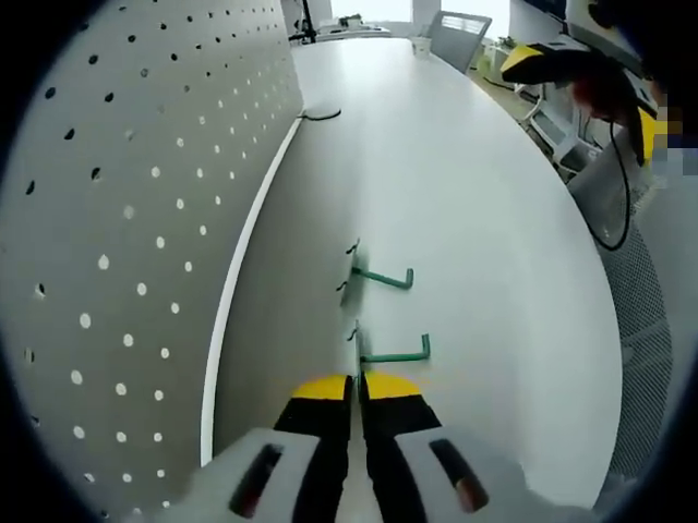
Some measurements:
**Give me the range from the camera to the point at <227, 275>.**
Around 15.2 centimetres.

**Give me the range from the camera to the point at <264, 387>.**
Around 12.2 centimetres.

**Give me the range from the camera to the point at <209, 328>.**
Around 12.9 centimetres.

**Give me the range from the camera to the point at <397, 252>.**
Around 15.9 centimetres.

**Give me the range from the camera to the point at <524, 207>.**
Around 17.1 centimetres.

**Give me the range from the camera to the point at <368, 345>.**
Around 13.1 centimetres.

